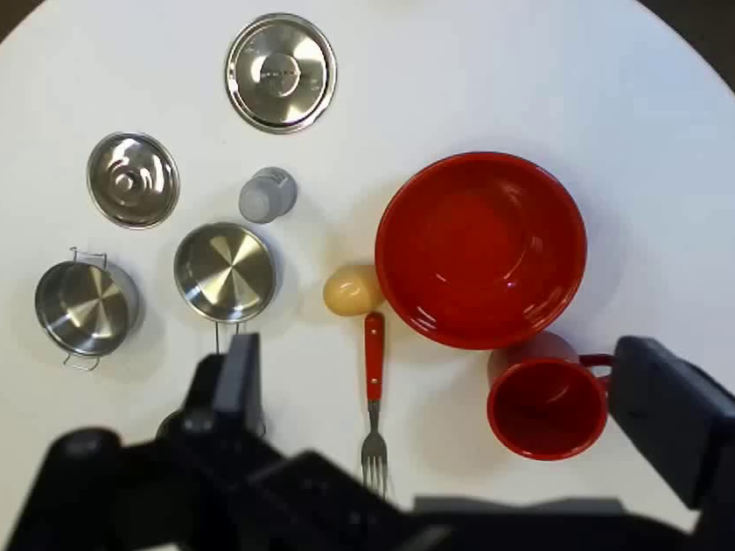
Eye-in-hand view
(1) How wide is the lid near <282, 57> from the gripper's point of view? No need to be exact.
Solution: 10 cm
